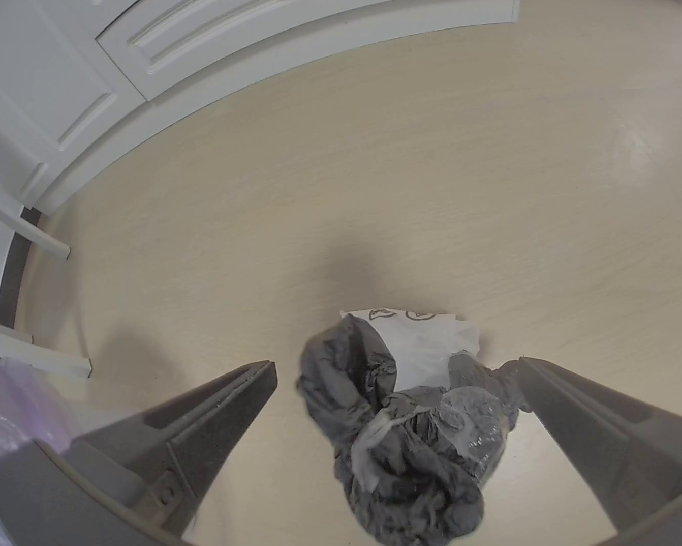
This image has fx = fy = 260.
Given the spot at pixel column 181, row 284 and the spot at pixel column 285, row 294, return the one farther from the camera.
Answer: spot at pixel column 181, row 284
Looking at this photo, what's the depth of the spot at pixel column 176, row 172, in cm? Number only.
Answer: 43.9
I want to know how far the spot at pixel column 288, row 27 is from the camera. In cm, please. Number only.
Answer: 34.8
Report the point-to-point distance between the spot at pixel column 181, row 284 and the spot at pixel column 176, row 172. In cm, please. Number only.
Answer: 23.9
Is it more than 50 cm from the camera to the spot at pixel column 281, row 344? Answer yes or no.
Answer: No
how far away is the spot at pixel column 524, row 82 from the camera in this shot
In cm, please. Number only.
Answer: 26.3
What is the true 3D distance from the spot at pixel column 372, row 254 to the spot at pixel column 281, row 344, in cm? Number only.
Answer: 12.7
How far is the spot at pixel column 372, row 254 from me, looking through this camera, in cm? Number only.
Answer: 26.1
